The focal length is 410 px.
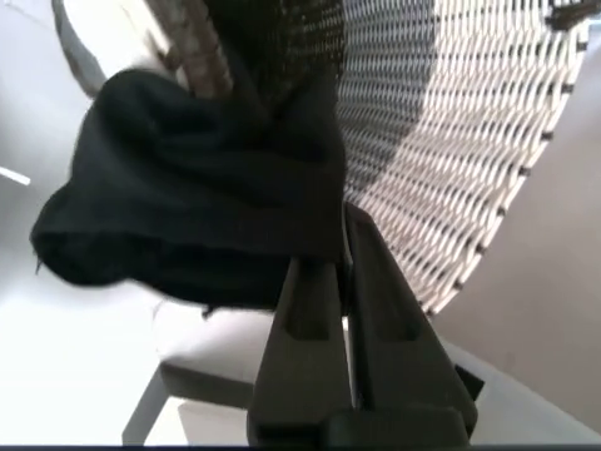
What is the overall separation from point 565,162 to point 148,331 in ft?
2.875

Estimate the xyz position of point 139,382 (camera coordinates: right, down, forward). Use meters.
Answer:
(-0.274, 0.268, 0.686)

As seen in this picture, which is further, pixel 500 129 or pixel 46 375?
pixel 46 375

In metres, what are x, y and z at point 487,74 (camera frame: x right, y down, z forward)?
(0.161, -0.130, 0.346)

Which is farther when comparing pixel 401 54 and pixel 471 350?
pixel 471 350

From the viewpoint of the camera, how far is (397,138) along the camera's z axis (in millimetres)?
420

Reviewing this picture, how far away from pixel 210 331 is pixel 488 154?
56.0cm

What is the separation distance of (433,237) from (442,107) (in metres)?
0.132

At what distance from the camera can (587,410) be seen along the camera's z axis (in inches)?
27.21

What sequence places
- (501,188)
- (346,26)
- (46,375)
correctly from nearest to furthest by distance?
(501,188) → (346,26) → (46,375)

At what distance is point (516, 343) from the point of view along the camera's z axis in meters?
0.807

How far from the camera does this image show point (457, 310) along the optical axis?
915 mm

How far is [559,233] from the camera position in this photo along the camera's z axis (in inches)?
31.73

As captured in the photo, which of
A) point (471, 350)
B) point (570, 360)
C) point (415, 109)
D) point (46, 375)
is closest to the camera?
point (415, 109)

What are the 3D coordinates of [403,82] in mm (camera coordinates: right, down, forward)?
(110, -152, 429)

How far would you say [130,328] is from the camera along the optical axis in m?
0.653

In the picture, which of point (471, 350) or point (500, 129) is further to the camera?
point (471, 350)

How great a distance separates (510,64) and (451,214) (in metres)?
0.131

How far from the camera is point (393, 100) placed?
1.434 feet

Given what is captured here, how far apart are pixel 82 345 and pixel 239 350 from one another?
0.268 m

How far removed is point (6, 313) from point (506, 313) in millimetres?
889

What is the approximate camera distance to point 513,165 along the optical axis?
30.7 cm

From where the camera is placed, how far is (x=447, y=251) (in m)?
0.326
